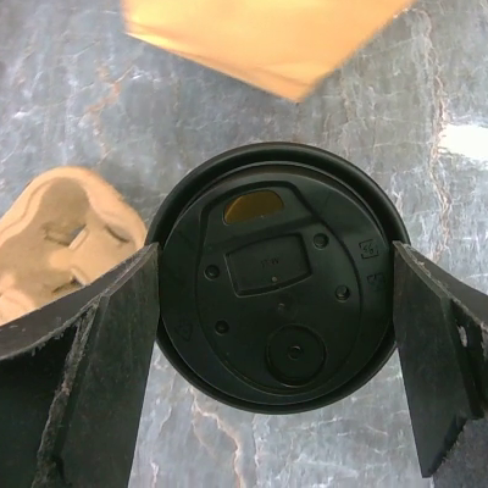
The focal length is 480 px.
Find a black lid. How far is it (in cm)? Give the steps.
Position in the image: (277, 232)
Opposite edges: (278, 143), (278, 411)
Apparent size = 411 − 143 = 268 px
True size ≈ 8.3 cm
Depth = focal length × true size ÷ apparent size = 480 × 8.3 ÷ 268 = 14.9 cm
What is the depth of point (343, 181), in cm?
15.1
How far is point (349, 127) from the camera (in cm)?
32.4
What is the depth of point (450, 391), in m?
0.097
